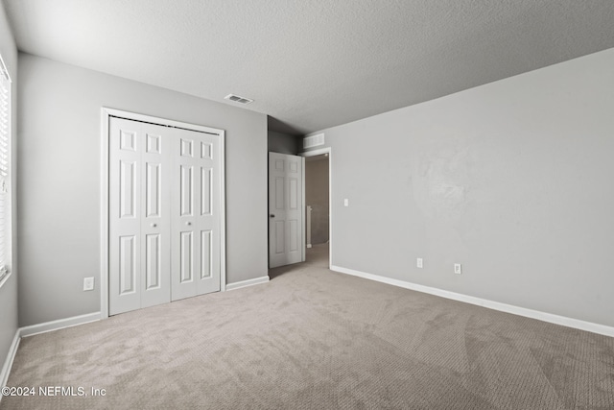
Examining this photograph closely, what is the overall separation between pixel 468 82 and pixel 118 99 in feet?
12.6

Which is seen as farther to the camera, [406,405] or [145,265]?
[145,265]

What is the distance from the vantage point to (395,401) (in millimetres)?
1649

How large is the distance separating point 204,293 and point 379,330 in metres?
2.25

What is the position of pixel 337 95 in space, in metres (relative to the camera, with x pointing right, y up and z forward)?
(0.38, 1.38, 3.52)

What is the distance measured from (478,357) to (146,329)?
284 centimetres

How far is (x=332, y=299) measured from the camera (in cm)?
342

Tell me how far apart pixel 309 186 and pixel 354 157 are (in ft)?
12.6

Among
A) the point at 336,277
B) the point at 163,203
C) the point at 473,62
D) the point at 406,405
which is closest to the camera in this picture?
the point at 406,405

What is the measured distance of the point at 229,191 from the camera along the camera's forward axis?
388cm

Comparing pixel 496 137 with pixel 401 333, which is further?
pixel 496 137

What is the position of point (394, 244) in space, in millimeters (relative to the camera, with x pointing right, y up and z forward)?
(1285, -576, 4082)

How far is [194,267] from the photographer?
353 cm

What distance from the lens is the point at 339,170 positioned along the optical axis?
4887 mm

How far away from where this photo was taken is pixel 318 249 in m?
7.36

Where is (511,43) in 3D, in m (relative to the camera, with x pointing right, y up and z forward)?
(1.74, 1.37, 2.37)

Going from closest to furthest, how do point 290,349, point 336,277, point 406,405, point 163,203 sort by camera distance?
point 406,405, point 290,349, point 163,203, point 336,277

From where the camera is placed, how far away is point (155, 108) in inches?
128

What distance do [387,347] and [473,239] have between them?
1840 millimetres

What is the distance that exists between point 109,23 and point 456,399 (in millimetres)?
3505

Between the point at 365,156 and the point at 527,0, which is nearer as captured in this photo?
the point at 527,0

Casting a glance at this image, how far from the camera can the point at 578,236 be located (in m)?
2.63

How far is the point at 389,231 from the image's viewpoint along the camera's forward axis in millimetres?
4160
